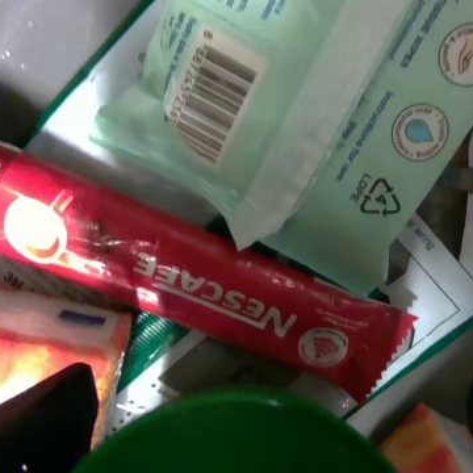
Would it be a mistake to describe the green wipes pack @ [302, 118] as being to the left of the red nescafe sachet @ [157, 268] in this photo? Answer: yes
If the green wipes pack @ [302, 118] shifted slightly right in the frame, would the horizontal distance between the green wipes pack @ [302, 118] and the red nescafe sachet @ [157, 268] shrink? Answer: no
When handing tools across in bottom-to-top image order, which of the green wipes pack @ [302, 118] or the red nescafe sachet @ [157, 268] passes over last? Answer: the green wipes pack
